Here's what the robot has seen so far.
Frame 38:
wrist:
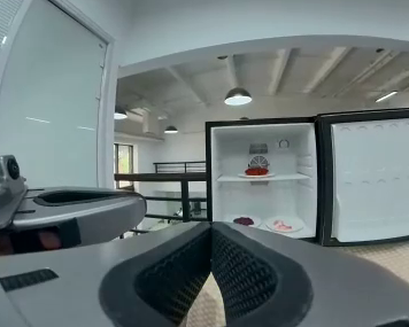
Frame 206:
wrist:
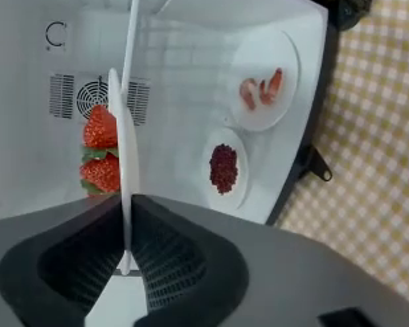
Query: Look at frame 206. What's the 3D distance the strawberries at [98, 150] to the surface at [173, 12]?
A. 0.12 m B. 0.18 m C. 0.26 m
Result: C
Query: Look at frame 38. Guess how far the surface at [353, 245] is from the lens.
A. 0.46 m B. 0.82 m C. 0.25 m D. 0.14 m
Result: A
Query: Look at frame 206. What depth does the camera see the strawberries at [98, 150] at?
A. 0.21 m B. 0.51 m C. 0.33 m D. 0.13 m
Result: D
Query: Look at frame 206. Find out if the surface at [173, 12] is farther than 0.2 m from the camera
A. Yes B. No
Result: A
